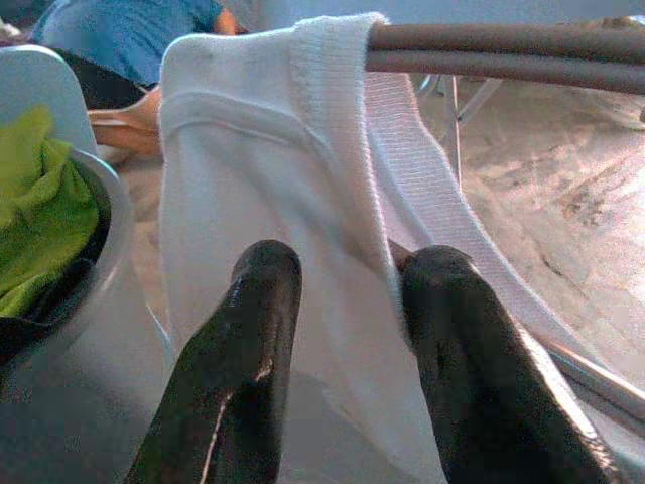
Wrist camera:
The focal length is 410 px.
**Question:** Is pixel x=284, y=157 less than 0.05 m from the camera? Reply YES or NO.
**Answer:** NO

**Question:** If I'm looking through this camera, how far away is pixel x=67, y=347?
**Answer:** 0.231 m

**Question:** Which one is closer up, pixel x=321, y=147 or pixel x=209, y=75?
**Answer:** pixel x=321, y=147

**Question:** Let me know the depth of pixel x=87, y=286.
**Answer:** 0.248 m

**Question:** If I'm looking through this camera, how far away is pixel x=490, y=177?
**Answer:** 1.349 m

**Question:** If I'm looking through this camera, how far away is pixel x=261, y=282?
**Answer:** 0.077 m

